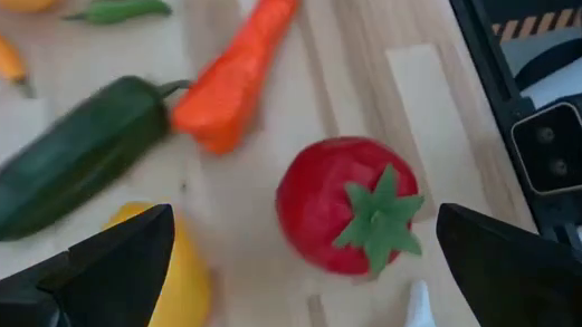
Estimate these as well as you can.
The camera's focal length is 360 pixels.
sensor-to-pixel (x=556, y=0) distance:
10.4 inches
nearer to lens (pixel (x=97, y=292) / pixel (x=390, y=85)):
pixel (x=97, y=292)
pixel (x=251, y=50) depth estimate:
8.0 inches
